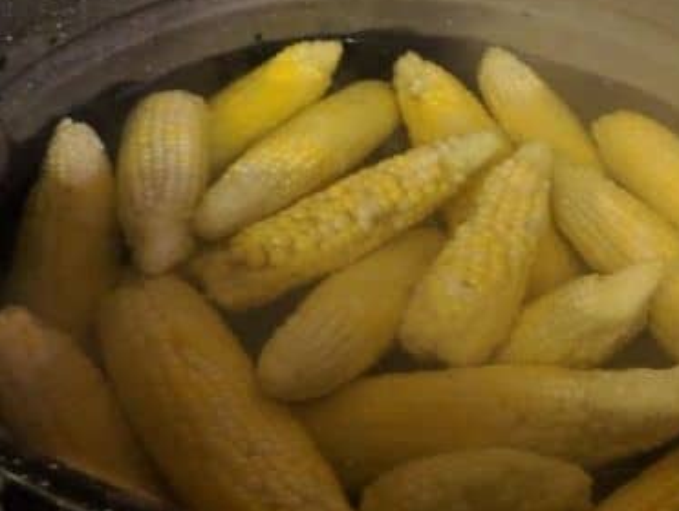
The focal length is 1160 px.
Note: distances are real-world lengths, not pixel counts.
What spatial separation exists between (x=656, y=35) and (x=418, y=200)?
18cm

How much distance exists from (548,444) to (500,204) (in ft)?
0.43

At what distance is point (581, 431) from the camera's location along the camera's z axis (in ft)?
1.56

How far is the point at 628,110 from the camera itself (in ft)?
2.12

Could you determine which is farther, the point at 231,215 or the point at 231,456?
the point at 231,215

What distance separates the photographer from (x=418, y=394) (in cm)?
49

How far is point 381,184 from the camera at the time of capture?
1.86 ft

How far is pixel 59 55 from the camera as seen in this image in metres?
0.61

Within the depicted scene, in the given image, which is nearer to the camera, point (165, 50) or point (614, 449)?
point (614, 449)

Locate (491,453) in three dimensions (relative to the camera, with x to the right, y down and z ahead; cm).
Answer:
(6, 7, 44)

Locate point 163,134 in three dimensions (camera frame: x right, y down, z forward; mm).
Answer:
(-90, -62, 592)

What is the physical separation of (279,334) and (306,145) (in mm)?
127

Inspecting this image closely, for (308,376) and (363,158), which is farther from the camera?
(363,158)

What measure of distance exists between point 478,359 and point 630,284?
0.08m

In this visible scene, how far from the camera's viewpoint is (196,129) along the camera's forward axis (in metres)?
0.60

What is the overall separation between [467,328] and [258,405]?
10 cm

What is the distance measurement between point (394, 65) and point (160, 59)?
134 mm

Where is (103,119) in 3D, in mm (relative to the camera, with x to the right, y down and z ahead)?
(-129, -74, 633)

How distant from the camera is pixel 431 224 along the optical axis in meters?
0.59

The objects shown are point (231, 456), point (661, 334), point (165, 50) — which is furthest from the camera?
point (165, 50)

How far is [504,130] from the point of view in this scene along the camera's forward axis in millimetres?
621

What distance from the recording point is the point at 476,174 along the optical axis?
0.59 metres

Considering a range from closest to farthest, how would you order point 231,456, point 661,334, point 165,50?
point 231,456 < point 661,334 < point 165,50
